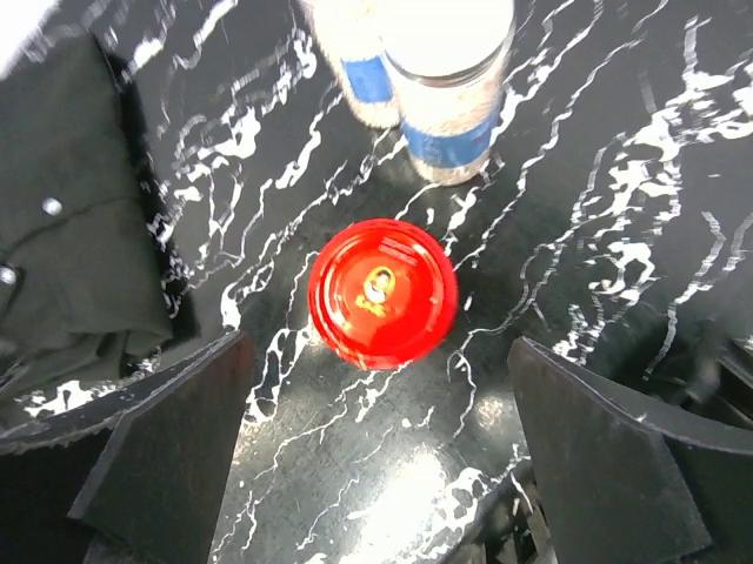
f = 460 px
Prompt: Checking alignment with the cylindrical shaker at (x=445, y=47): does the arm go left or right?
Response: right

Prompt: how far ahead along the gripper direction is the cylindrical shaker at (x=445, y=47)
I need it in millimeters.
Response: 118 millimeters

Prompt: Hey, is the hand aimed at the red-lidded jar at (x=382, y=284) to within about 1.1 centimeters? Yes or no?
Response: no

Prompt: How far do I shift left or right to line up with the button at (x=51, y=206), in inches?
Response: left 10.0 inches

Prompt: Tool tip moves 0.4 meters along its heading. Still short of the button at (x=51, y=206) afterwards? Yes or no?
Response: no

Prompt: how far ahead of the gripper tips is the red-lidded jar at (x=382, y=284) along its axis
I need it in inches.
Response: 1.9 inches

